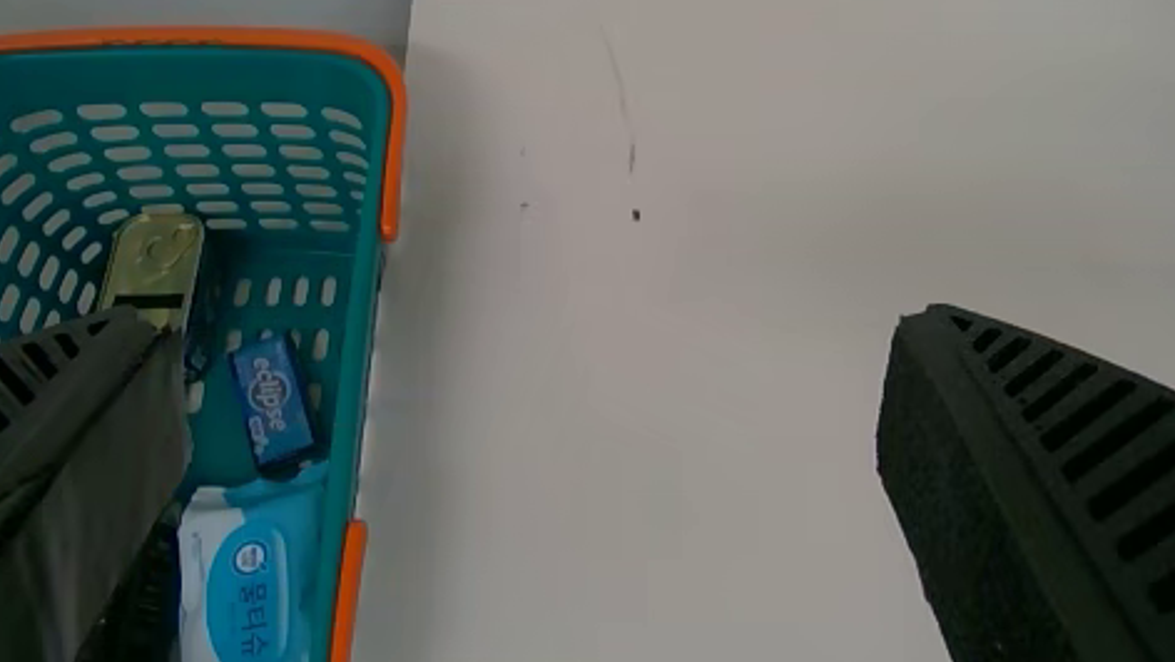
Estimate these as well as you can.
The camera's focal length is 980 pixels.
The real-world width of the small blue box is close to 3.6 cm.
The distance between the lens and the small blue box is 58.3 cm.
